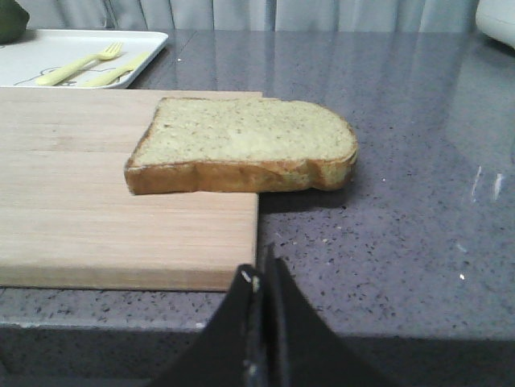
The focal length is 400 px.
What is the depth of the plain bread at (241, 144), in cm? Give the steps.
Real size ~ 14.0 cm
Opposite edges: (137, 146), (357, 143)
Apparent size = sqrt((357 - 137)**2 + (146 - 143)**2) = 220 px
Depth = focal length * real size / apparent size = 400 * 14.0 / 220 = 25.5 cm
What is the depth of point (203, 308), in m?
0.18
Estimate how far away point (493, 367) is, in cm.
17.7
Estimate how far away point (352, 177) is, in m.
0.28
